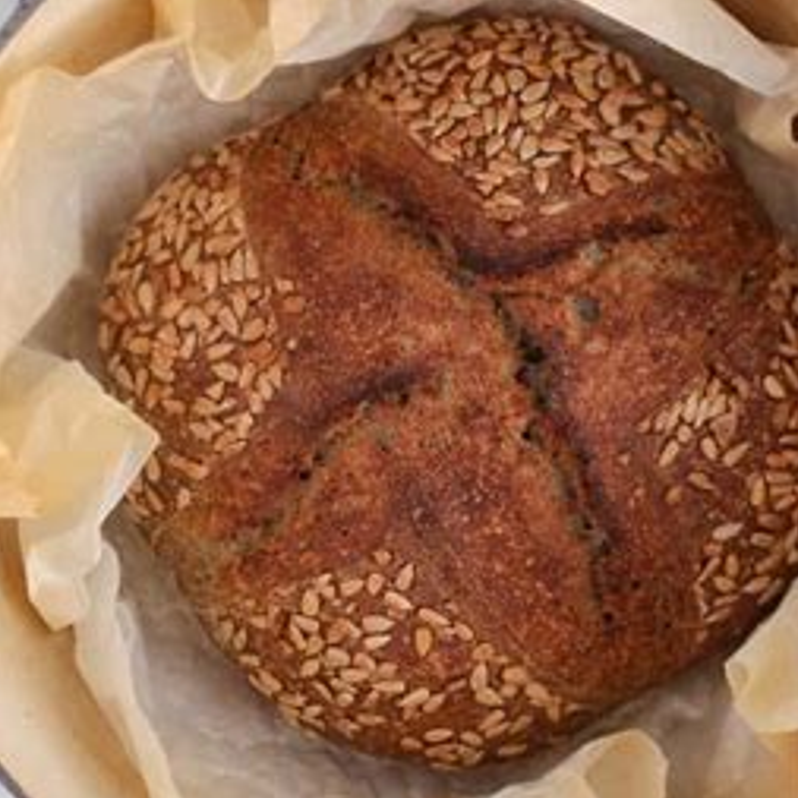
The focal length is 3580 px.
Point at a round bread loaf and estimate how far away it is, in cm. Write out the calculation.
Location: (474, 395)
Opposite edges: (140, 212), (796, 572)
Size in pixels = sqrt((796 - 140)**2 + (572 - 212)**2) = 748 px
Physical size ~ 16.5 cm
Depth = focal length * physical size / size in pixels = 3580 * 16.5 / 748 = 79.0 cm
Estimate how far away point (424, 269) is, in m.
0.785
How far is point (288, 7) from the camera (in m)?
0.772
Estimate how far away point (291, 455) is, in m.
0.789
